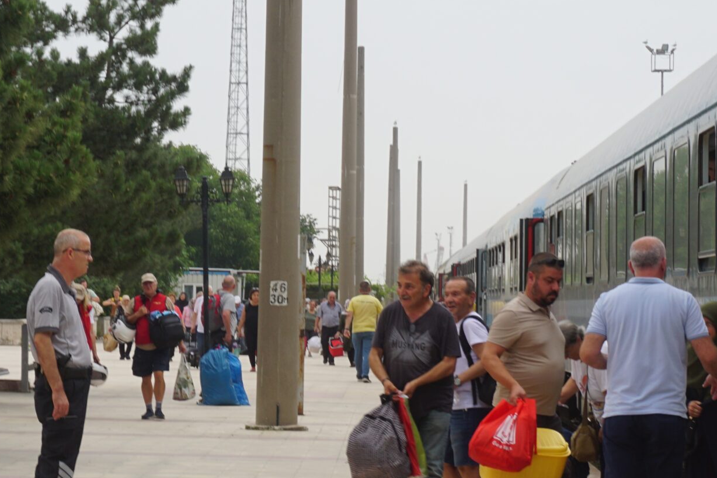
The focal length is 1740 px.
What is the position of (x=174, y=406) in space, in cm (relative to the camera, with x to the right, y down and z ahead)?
(-270, 246, 2546)

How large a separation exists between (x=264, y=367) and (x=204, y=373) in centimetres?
559

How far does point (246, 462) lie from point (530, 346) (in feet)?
22.4

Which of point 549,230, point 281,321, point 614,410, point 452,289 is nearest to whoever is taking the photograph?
point 614,410

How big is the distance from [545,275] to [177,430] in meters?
11.1

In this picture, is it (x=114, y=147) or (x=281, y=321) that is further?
(x=114, y=147)

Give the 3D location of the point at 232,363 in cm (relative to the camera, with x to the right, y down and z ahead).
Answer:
(-189, 187, 2594)

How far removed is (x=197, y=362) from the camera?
39254 mm

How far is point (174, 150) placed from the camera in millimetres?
32042

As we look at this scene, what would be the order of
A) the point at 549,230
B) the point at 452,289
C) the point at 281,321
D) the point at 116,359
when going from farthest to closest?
the point at 116,359 > the point at 549,230 > the point at 281,321 > the point at 452,289

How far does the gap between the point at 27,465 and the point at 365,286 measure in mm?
16998

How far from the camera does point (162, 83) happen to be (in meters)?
30.6

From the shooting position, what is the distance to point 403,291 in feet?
35.0

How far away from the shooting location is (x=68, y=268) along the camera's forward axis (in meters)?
9.77

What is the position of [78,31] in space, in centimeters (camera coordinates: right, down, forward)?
(-489, -362, 3027)

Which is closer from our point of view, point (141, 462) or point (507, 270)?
point (141, 462)

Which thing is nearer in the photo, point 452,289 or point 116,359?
point 452,289

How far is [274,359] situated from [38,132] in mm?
4102

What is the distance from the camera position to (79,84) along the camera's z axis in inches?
961

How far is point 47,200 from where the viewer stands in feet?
63.9

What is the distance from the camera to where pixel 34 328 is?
9366mm

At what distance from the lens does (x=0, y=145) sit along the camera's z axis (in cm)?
1759

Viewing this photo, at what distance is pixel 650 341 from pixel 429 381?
1.81 meters
